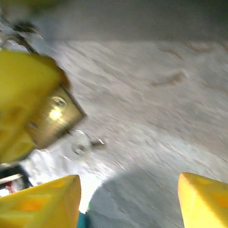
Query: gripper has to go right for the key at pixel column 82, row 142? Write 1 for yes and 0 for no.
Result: 0
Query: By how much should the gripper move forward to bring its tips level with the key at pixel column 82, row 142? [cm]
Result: about 9.3 centimeters
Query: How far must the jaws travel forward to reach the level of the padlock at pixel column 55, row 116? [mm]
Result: about 15 millimeters
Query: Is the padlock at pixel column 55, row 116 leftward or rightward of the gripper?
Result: left
